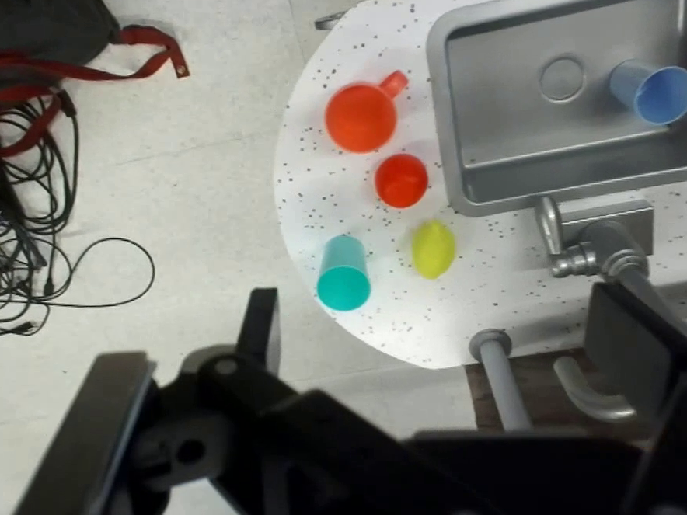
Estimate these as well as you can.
Pushing it away from the image centre, which direction does the blue cup at (653, 90) go: right or left?
right
Reading across the image the way English is read, which one comes earlier, the blue cup at (653, 90) or the cyan cup at (343, 273)?
the cyan cup
Suppose the robot picks up the orange-red cup at (361, 118), then the grey faucet at (613, 245). Which way does its hand move between the picks, left or right?
right
In the camera image, which way should you not move to go from the yellow lemon at (434, 250) toward the grey faucet at (613, 245), left or right?
left
If the picture were flipped upside down, would the cyan cup at (343, 273) be below the orange-red cup at (361, 118)?
no
